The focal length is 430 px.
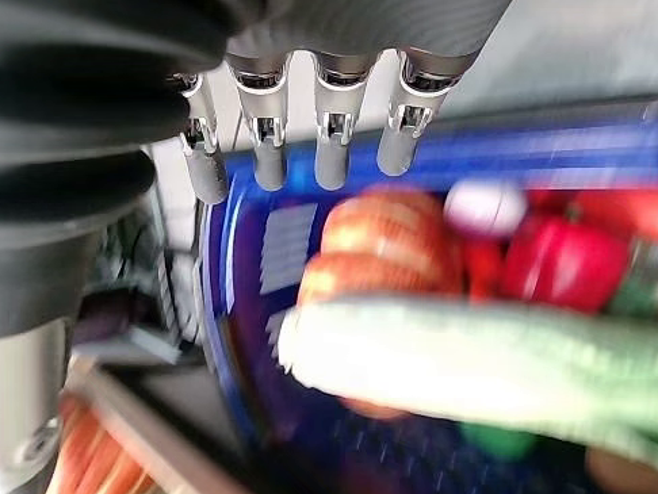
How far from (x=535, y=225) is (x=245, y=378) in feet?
0.976

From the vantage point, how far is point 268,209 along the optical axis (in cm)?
39.1

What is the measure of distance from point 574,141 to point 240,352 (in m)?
0.330

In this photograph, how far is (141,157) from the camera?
0.061 meters

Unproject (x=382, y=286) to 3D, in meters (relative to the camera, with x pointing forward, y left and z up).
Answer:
(0.358, -0.044, -0.033)

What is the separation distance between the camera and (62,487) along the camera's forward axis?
38.9cm

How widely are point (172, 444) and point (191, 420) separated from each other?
50mm

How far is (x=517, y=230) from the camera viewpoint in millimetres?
367

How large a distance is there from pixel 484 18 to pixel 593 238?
0.297 m

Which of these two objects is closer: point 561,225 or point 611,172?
point 611,172

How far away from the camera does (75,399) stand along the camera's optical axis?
1.526ft

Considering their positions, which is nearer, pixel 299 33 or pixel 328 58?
pixel 299 33

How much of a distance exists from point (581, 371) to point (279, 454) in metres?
0.275

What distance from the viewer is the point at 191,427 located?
431 mm

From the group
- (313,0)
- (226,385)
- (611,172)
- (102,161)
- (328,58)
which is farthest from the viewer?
(226,385)

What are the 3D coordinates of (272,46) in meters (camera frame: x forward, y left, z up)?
(0.091, 0.012, 0.040)

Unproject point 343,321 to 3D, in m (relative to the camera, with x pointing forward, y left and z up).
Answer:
(0.309, -0.010, -0.054)

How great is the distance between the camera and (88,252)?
5.5cm

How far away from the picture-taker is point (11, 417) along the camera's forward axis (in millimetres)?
53

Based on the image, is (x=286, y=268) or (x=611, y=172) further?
(x=286, y=268)

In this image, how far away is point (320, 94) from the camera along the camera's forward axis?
0.146 metres

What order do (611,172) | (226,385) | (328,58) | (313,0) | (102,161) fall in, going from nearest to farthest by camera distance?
(102,161) → (313,0) → (328,58) → (611,172) → (226,385)

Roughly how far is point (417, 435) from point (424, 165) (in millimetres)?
297
